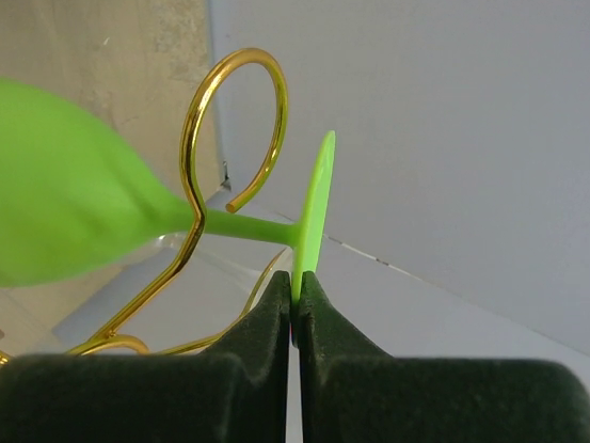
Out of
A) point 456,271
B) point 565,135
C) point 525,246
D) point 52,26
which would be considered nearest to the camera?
point 52,26

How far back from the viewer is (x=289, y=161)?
0.63m

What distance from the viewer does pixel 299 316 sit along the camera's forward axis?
3.99 inches

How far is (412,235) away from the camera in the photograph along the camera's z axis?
59.1cm

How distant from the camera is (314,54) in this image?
50.0 cm

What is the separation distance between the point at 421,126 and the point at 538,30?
14.7cm

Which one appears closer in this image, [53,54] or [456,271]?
[53,54]

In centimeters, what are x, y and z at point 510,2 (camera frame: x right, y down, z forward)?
(19.1, -19.4, 36.9)

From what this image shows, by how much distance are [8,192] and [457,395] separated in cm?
14.6

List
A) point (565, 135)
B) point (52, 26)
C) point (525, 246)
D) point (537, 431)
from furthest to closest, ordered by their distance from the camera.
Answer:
point (525, 246)
point (565, 135)
point (52, 26)
point (537, 431)

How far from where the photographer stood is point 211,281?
1.995 feet

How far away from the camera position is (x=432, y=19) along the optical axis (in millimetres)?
410

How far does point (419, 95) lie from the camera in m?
0.46

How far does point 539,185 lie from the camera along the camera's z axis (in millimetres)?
453

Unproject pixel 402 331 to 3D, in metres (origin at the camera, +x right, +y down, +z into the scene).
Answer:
(0.147, 0.150, 0.567)

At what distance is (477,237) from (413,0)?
0.29 metres

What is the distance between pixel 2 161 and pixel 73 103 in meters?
0.32

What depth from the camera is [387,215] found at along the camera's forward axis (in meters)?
0.59

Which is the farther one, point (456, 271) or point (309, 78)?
point (456, 271)

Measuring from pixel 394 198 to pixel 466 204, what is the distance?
3.75 inches

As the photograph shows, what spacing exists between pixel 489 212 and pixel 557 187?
82 mm

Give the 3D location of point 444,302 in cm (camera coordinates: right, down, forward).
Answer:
(21.6, 11.8, 60.2)

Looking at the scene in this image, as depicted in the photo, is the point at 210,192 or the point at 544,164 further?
the point at 210,192
